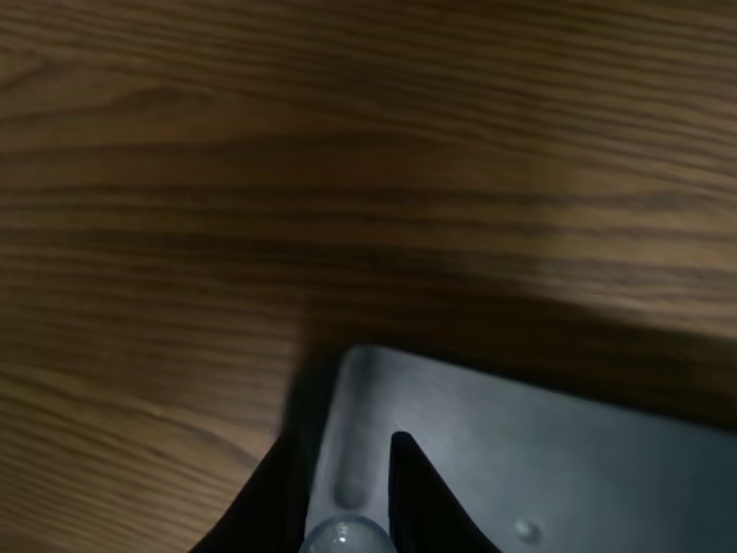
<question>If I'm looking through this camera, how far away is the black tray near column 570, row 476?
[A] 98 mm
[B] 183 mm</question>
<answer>[B]</answer>
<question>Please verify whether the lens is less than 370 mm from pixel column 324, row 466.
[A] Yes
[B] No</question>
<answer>[A]</answer>
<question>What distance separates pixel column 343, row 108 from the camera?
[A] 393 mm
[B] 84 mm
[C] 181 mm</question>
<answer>[C]</answer>
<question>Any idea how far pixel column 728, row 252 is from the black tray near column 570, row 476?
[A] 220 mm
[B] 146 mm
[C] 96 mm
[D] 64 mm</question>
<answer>[C]</answer>
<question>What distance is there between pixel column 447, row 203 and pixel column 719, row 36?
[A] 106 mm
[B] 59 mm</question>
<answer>[A]</answer>
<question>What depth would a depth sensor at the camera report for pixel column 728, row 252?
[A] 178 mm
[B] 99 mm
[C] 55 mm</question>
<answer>[A]</answer>
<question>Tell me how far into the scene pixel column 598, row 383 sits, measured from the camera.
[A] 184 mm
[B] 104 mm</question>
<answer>[A]</answer>
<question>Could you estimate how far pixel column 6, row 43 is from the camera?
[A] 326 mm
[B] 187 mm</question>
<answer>[B]</answer>
